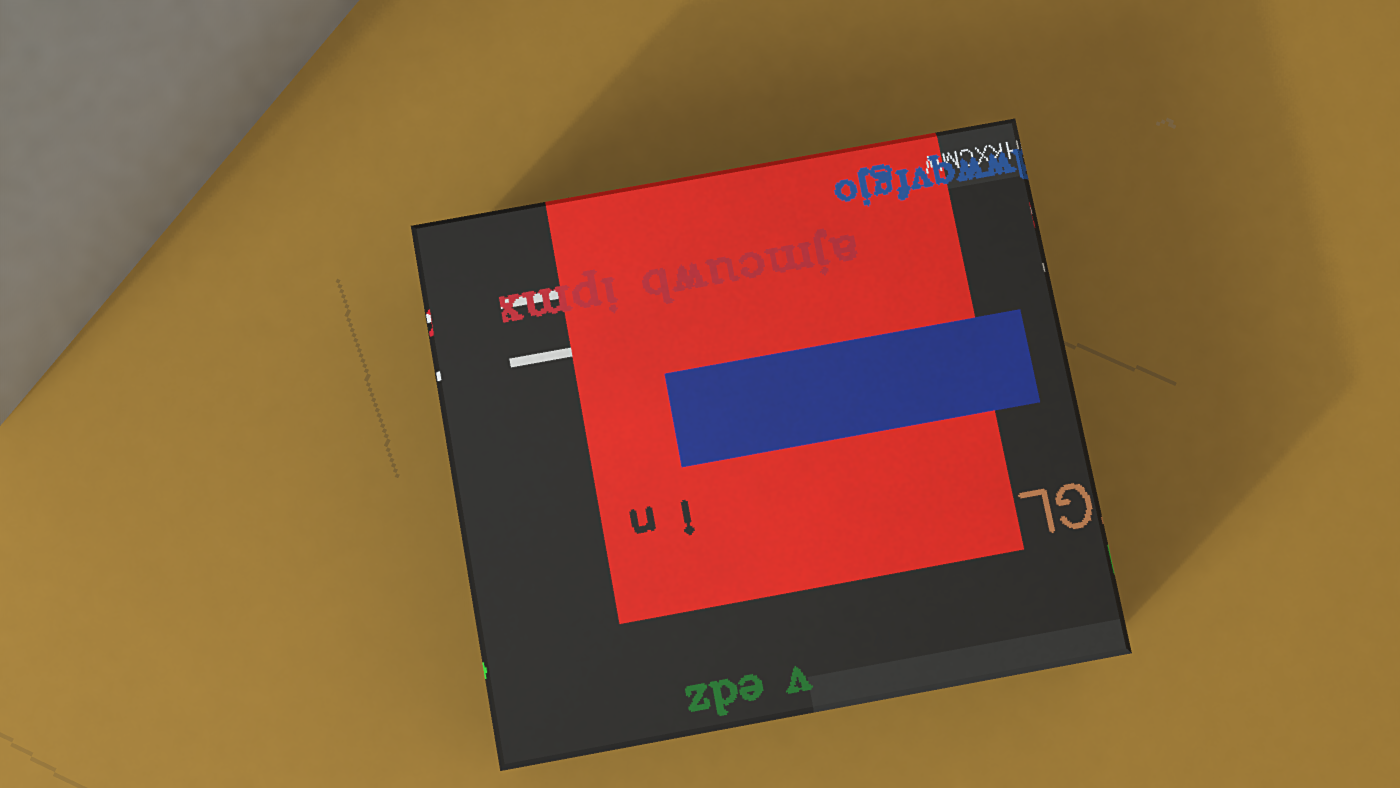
Depth of point (x=142, y=643) from the viewer in mm? Tell me briefly.
About 286 mm from the camera.

Between the box located at (x=764, y=444) and point (x=878, y=640), how far is it in mm? Tell me briefly.
It comes to 30 mm.

What is the distance between the camera and the box located at (x=764, y=444) in mm? Tell me briefly.
About 263 mm.

